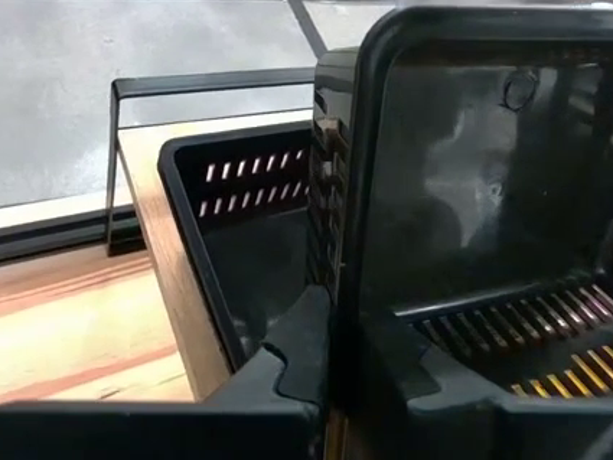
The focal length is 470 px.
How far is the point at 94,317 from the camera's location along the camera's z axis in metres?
0.326

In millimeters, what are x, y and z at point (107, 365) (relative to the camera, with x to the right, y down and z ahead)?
(-136, 93, 316)

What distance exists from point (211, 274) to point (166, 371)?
20.1cm

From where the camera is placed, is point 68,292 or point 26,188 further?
point 26,188

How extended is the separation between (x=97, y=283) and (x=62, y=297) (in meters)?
0.025

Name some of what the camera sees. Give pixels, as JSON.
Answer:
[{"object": "black basket", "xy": [241, 240]}]

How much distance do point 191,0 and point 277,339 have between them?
197.2 cm

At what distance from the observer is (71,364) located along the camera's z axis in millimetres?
308

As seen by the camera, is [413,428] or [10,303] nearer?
[413,428]

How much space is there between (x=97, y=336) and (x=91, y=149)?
117.6 centimetres

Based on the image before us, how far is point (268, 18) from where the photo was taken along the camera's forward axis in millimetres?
1874

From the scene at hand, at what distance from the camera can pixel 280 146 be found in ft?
0.677

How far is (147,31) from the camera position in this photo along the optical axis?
1634 mm

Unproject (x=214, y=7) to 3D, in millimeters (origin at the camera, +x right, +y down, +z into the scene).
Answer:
(-359, -863, 1797)

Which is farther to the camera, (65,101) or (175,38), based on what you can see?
(175,38)

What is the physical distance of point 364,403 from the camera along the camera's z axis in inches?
3.07

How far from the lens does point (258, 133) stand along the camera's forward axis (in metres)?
0.198

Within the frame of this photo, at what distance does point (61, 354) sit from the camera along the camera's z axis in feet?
1.014
